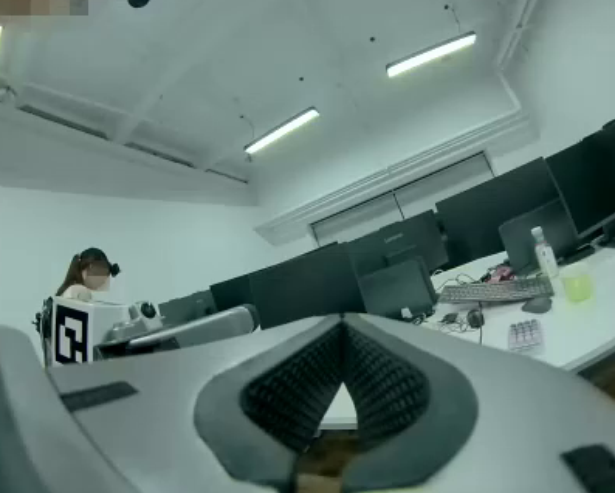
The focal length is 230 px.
- Depth of pixel [408, 171] minus depth of the point at pixel [525, 334] in meters? Answer in JSON.
- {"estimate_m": 2.63}
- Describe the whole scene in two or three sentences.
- A gripper with dark, textured fingers fills the foreground of a tilted view of a room with white walls and lit ceiling lights. On the right, a light-coloured desk holds monitors, a keyboard, a mouse, a bottle and other small items. On the left, a person with something dark on their head is near a black and white square marker.
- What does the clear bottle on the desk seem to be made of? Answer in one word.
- Plastic
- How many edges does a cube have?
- 12 edges
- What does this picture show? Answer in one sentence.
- It shows a tilted, wide view past a gripper towards an office-like room with a desk of monitors and a person in the background.
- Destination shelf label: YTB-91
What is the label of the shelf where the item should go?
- YTB-91
